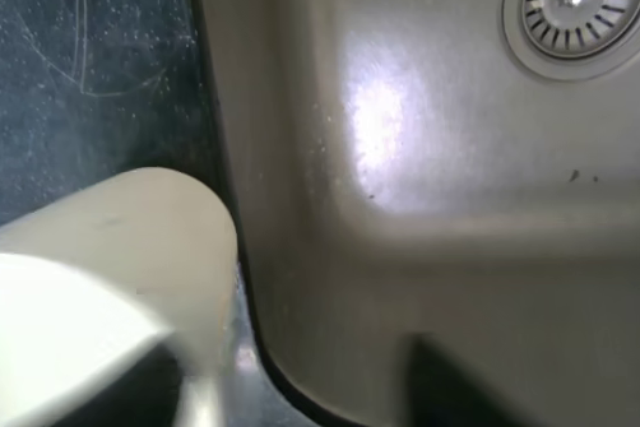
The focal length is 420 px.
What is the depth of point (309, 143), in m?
0.312
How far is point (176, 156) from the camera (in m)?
0.152
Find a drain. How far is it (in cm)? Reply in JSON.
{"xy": [581, 1], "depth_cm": 28.5}
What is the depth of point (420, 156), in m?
0.329
